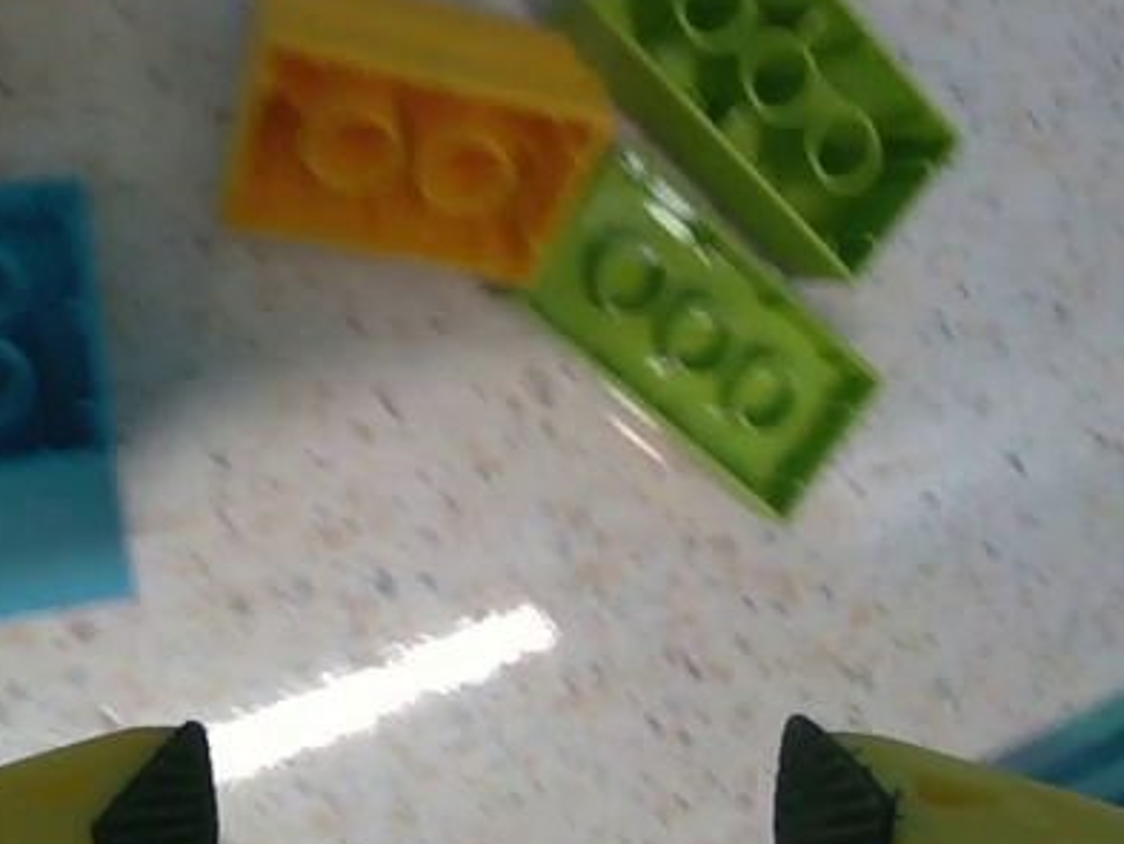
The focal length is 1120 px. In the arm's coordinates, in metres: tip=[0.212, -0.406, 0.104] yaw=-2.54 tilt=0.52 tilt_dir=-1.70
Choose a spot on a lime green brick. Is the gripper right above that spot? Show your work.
Lime green brick: at (722, 38)
Spot straight below the gripper: (299, 546)
Gap right in the image ≈ 0.061 m
Gap up in the image ≈ 0.078 m
Image right, in the arm's axes = (cos(yaw), sin(yaw)) = (cos(-2.54), sin(-2.54)) = (-0.824, -0.566)
Image up, in the arm's axes = (-sin(yaw), cos(yaw)) = (0.566, -0.824)
Move = gap right · image right + gap up · image up = 0.061 · (-0.824, -0.566) + 0.078 · (0.566, -0.824) = (-0.006, -0.099) m
Goal = tip + move = (0.212, -0.406) + (-0.006, -0.099) = (0.206, -0.505) m
Distance to move = √((-0.006)² + (-0.099)²) = 0.099 m
Lined up (within 0.02 m)? 0.099 ≥ 0.02, so no
